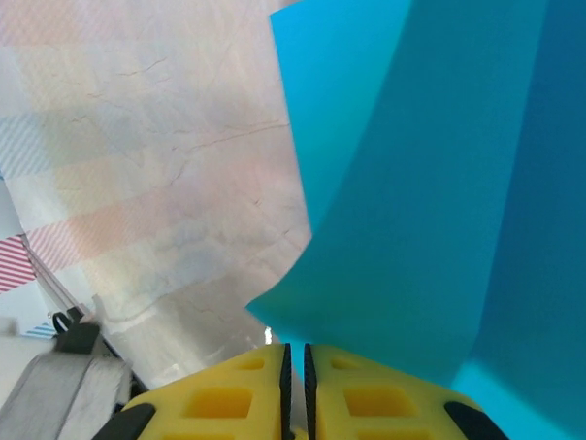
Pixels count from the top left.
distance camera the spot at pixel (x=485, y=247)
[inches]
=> It's about 2.9 inches away.
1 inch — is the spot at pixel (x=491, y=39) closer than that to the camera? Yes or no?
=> No
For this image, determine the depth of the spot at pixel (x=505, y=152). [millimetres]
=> 67 millimetres or so.
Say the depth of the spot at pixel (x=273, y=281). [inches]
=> Roughly 5.5 inches from the viewpoint.
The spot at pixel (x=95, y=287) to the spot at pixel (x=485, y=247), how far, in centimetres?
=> About 35.1 centimetres apart.
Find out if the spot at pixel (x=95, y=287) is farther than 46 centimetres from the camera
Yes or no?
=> No
